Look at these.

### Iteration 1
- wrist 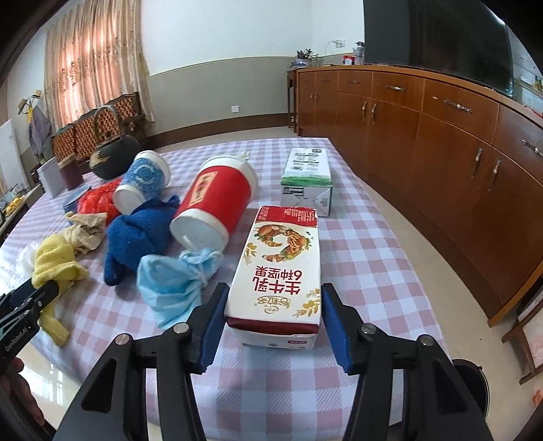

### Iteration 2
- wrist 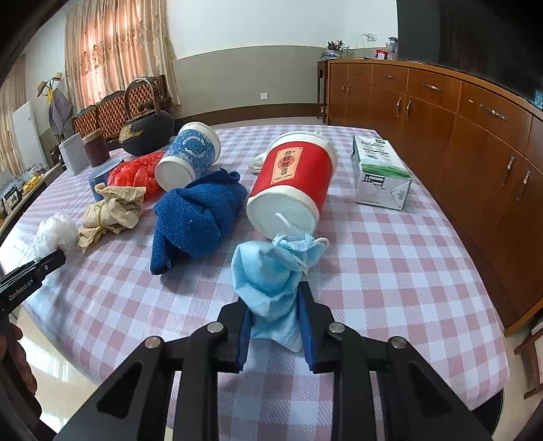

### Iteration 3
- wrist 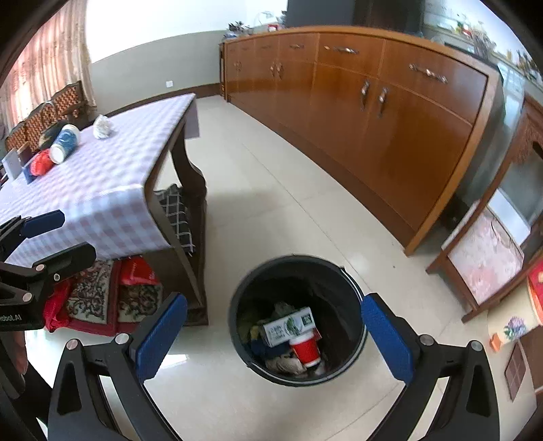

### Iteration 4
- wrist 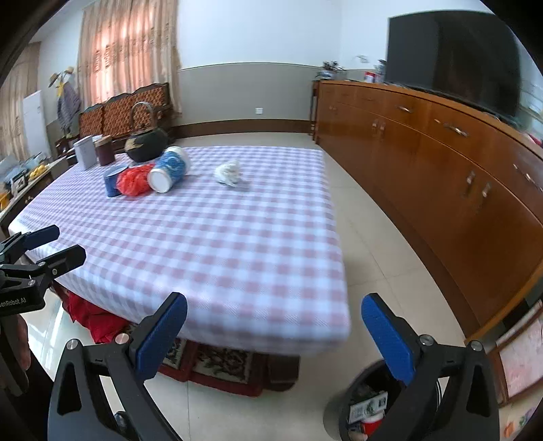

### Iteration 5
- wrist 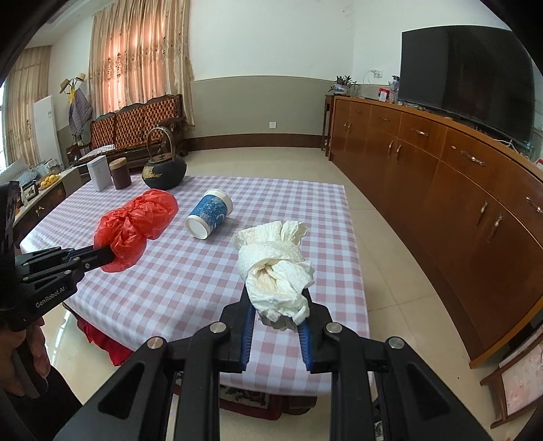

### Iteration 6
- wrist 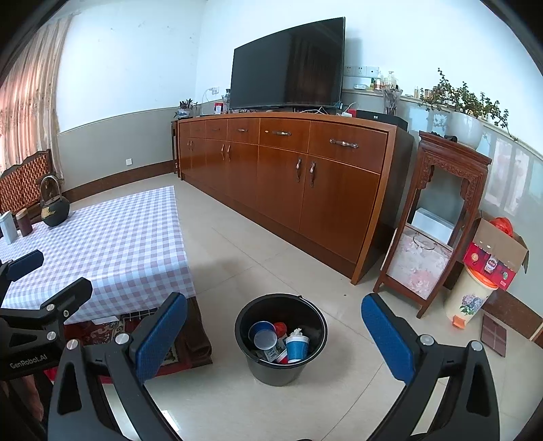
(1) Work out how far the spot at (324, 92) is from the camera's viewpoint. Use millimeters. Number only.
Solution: 1003
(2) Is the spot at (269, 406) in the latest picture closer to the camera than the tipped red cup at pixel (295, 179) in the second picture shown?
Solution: no
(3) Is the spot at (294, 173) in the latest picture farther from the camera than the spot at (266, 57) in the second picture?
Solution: no
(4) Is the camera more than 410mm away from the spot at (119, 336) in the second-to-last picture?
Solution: no
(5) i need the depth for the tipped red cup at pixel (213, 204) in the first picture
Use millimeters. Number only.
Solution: 159
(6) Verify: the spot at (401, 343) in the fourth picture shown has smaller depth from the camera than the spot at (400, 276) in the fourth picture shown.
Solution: yes
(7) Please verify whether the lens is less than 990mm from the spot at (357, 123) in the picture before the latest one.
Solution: no
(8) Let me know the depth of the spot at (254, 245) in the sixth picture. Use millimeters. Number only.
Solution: 1230
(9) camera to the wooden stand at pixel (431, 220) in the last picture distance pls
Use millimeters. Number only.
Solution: 773
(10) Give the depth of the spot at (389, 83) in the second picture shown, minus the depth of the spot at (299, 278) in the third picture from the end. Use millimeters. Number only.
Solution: 657
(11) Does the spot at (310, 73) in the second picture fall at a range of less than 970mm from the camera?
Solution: no
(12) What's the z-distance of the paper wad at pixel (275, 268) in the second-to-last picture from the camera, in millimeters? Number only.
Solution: 108
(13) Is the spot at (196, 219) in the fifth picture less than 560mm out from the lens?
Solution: yes
